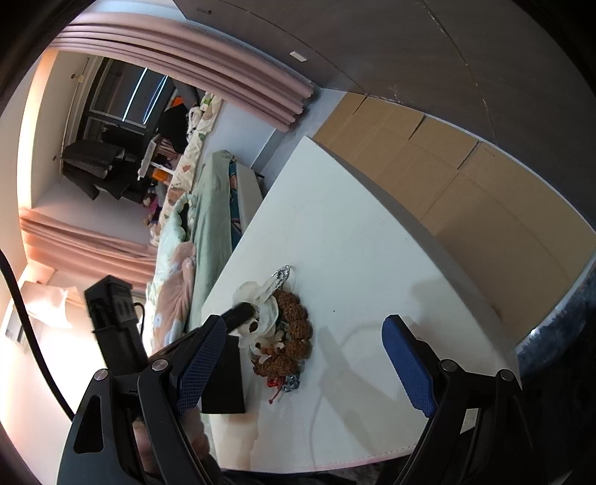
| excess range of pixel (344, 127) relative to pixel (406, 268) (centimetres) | 87.4 |
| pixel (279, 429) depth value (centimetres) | 18.1 |
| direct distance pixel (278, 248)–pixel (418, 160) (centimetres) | 60.8 |
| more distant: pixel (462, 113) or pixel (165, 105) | pixel (165, 105) |
